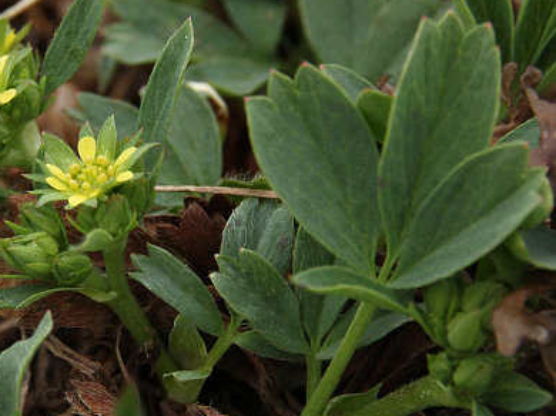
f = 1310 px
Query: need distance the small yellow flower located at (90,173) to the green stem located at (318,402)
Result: 22 millimeters
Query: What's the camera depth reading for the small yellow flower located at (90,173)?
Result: 87 millimeters
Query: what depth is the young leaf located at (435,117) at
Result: 82 millimeters
